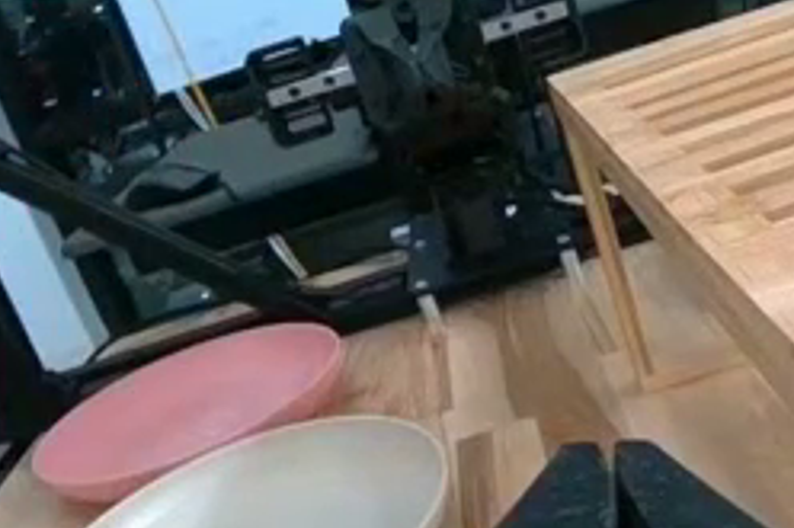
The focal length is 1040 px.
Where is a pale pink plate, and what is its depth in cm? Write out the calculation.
Position in the image: (248, 382)
Edge pixels: (35, 473), (341, 342)
Span in pixels = sqrt((341 - 35)^2 + (473 - 342)^2) = 333 px
Physical span ≈ 20.8 cm
Distance from the camera = focal length * physical span / span in pixels = 1040 * 20.8 / 333 = 65.0 cm
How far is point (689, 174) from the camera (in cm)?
28.4
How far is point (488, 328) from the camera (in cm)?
69.8
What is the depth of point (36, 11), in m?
3.472
